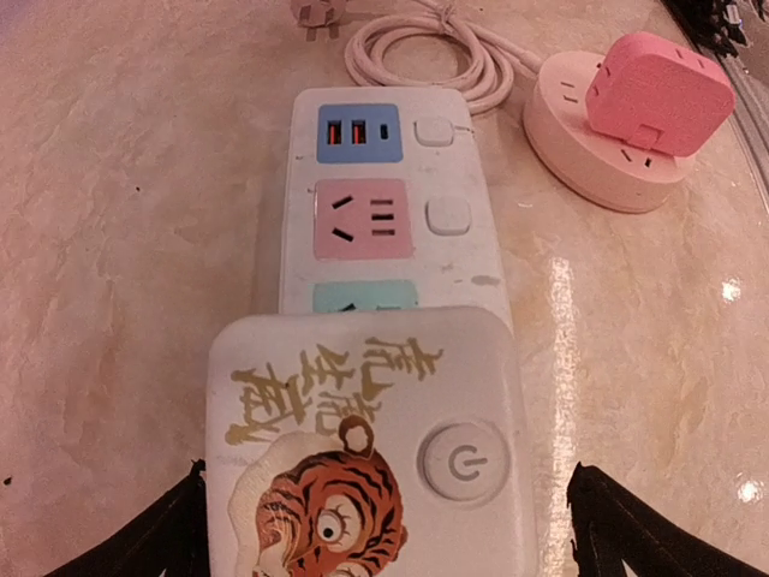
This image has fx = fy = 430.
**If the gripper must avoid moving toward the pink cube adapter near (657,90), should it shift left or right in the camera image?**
left

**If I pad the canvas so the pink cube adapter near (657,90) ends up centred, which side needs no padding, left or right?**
left

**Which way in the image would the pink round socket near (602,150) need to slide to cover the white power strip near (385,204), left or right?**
left

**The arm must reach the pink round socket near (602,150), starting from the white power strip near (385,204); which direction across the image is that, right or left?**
right

